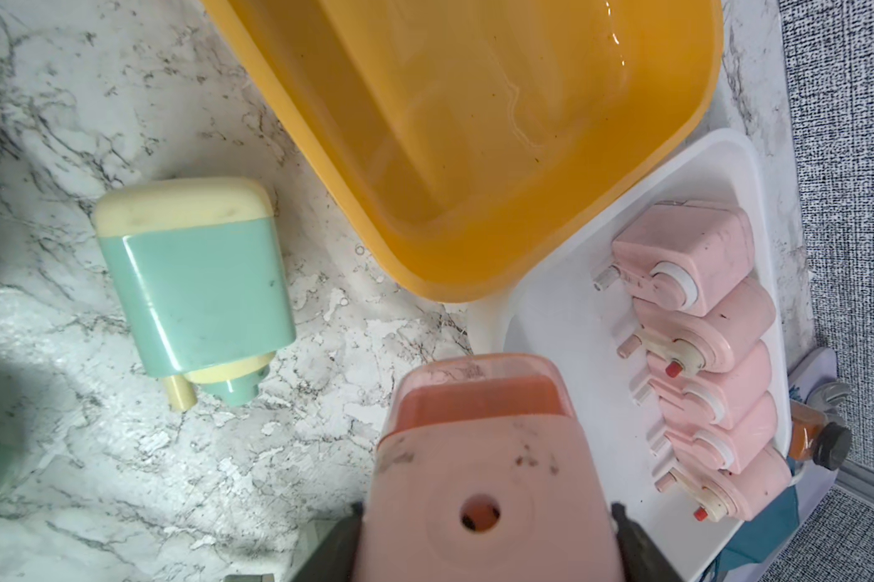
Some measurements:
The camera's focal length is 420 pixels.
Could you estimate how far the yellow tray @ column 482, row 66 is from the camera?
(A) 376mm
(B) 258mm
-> (B) 258mm
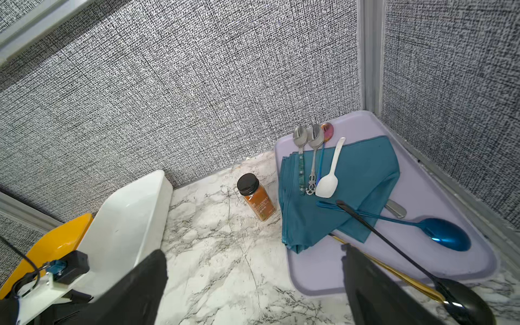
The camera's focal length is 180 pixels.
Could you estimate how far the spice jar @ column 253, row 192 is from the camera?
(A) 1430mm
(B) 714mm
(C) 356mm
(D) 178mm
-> (C) 356mm
